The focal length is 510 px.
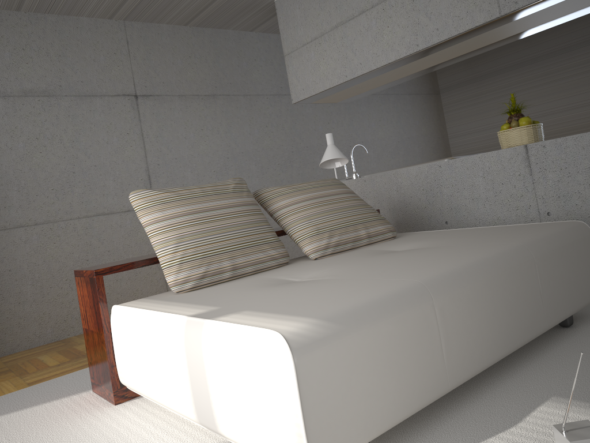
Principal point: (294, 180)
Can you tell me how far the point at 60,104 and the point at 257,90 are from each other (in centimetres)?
239

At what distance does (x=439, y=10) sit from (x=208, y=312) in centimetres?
318

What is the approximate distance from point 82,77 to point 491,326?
459cm

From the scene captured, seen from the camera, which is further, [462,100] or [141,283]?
[462,100]

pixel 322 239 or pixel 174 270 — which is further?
pixel 322 239

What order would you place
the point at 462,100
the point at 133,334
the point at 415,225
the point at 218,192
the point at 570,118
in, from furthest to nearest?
the point at 462,100 > the point at 570,118 > the point at 415,225 > the point at 218,192 > the point at 133,334

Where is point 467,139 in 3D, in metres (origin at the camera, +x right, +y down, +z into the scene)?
(2.91, -0.69, 8.60)

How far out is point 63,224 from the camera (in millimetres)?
4875

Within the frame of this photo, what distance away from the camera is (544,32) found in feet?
24.4

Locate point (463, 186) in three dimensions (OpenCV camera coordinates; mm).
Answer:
(1354, 43, 4094)

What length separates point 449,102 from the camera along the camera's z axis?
8.81 m

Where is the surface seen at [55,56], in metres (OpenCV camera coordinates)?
(-2.38, -1.23, 5.04)

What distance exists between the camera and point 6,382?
353 centimetres

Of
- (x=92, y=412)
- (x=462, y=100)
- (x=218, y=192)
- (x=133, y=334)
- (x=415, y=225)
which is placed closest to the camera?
(x=133, y=334)

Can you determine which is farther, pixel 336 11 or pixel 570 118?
pixel 570 118

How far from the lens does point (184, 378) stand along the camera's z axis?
6.60 ft

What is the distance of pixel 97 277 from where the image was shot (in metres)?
2.70

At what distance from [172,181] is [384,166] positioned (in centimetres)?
348

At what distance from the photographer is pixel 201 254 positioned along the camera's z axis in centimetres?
275

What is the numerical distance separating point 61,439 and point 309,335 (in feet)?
5.07

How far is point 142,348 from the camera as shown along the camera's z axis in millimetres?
2335

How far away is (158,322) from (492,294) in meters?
1.42

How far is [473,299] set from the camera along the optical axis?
204 cm
